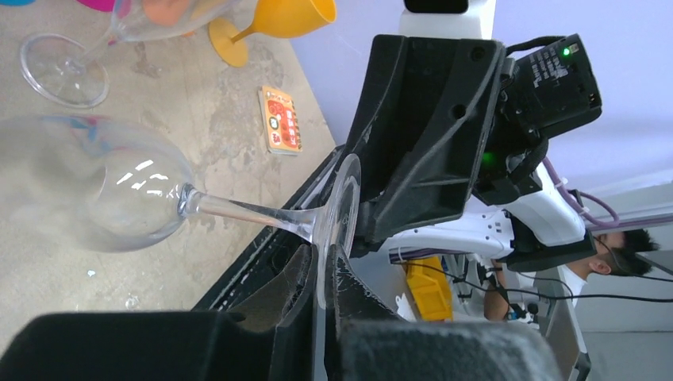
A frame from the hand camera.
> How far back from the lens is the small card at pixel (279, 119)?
57.2 centimeters.
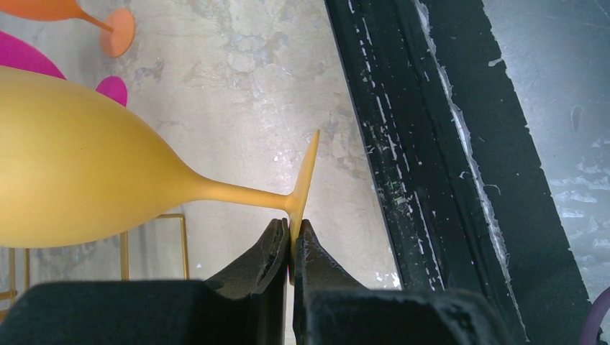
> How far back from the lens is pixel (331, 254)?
31.2 centimeters.
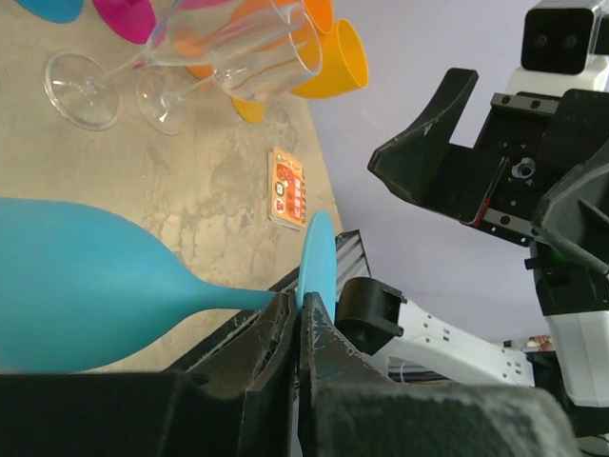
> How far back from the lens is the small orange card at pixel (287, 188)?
61.2 centimeters.
